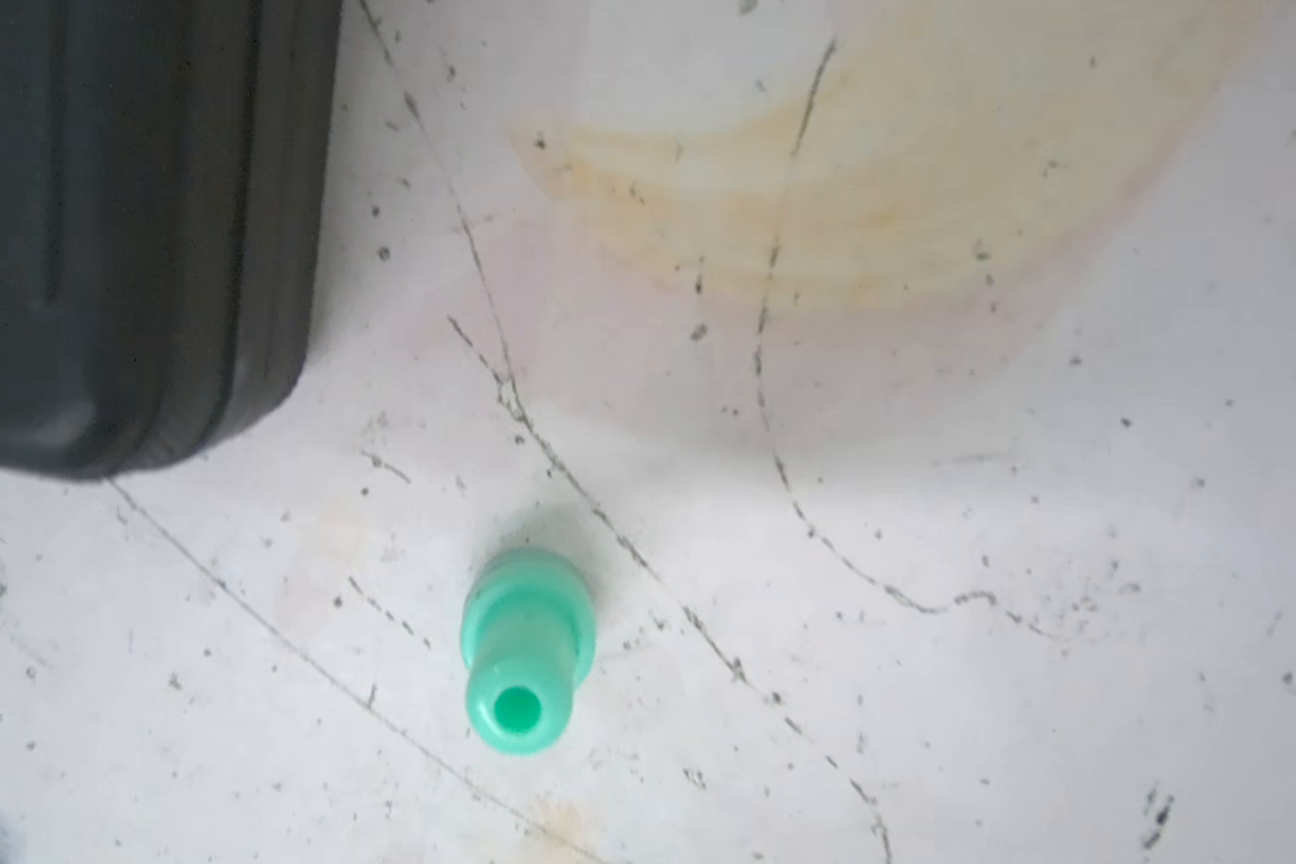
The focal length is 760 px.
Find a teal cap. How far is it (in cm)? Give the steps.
Pixel: (529, 611)
Opposite edges: (528, 550), (528, 753)
Size in the image = 753 - 550 = 203 px
Actual size: about 3.8 cm
Distance = focal length * actual size / size in the image = 760 * 3.8 / 203 = 14.2 cm
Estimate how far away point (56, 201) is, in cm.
8.2
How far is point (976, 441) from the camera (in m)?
0.150
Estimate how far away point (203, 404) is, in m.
0.101
